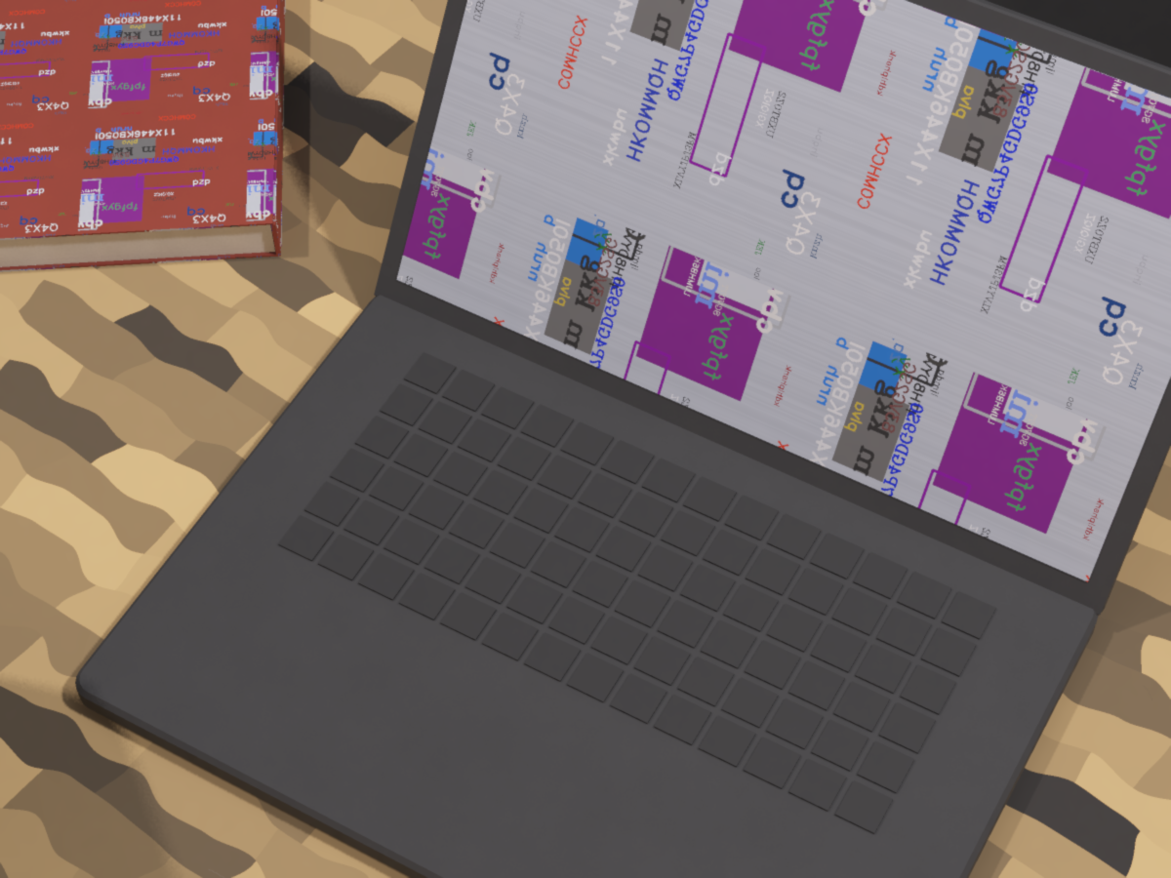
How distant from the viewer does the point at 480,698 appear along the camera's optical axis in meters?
0.909

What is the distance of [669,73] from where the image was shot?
0.942m

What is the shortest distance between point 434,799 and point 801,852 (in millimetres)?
137

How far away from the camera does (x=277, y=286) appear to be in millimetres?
1046

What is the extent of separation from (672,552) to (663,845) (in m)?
0.128

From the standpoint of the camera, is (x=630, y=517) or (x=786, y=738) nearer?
(x=786, y=738)

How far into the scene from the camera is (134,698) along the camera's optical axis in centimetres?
91.1

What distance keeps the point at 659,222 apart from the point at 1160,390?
0.210 m

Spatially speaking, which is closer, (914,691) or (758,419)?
(914,691)

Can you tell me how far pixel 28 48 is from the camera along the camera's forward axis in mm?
1102

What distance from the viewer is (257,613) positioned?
933 mm

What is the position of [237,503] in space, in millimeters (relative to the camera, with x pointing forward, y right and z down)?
(963, -141, 26)

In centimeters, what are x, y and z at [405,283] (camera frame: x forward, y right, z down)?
(101.9, -7.7, -6.7)

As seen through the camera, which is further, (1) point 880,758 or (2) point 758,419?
(2) point 758,419

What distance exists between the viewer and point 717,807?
2.889 ft

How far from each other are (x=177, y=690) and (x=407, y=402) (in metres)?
0.160

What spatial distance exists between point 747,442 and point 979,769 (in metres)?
0.169

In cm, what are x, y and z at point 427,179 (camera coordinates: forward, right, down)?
(100.1, -6.6, -10.9)

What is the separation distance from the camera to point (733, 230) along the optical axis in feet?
3.113

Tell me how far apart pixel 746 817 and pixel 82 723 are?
0.259 meters

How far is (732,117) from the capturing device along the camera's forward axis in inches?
36.86
